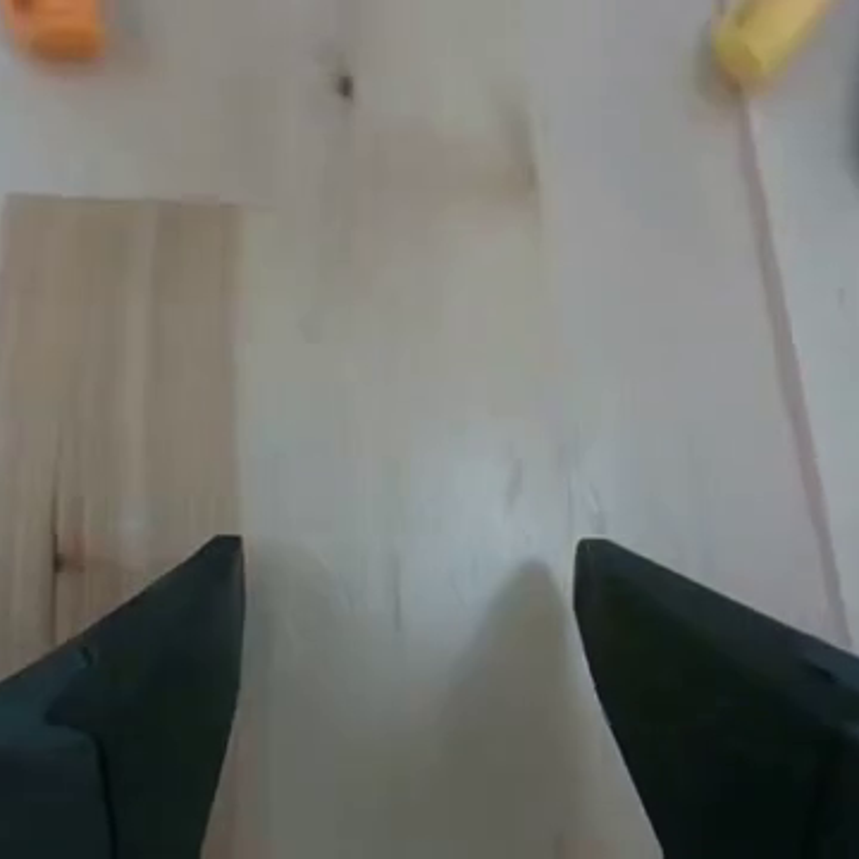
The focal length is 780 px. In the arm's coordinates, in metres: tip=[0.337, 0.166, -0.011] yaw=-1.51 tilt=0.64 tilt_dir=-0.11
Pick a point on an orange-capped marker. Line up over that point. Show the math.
Orange-capped marker: pixel (56, 36)
Spot straight below the gripper: (403, 570)
Gap right in the picture ~ -0.058 m
Gap up in the picture ~ 0.087 m
Picture right, in the arm's axes = (cos(yaw), sin(yaw)) = (cos(-1.51), sin(-1.51)) = (0.061, -0.998)
Picture up, in the arm's axes = (-sin(yaw), cos(yaw)) = (0.998, 0.061)
Move = gap right * picture right + gap up * picture up = -0.058 * (0.061, -0.998) + 0.087 * (0.998, 0.061) = (0.083, 0.063) m
New position = tip + move = (0.337, 0.166) + (0.083, 0.063) = (0.420, 0.229) m
Distance to move = sqrt(0.083**2 + 0.063**2) = 0.104 m
Lined up to begin with (within 0.02 m)? 0.104 >= 0.02, so no
